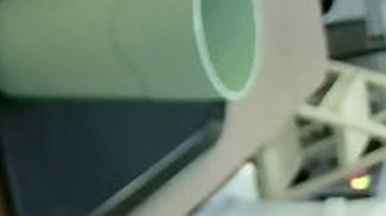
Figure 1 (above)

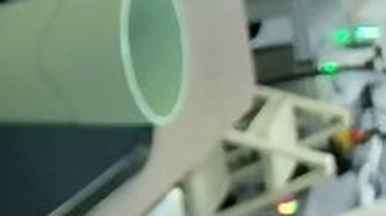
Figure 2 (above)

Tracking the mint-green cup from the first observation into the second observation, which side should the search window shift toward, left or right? left
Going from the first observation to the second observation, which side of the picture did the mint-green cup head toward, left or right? left
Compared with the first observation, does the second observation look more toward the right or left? right
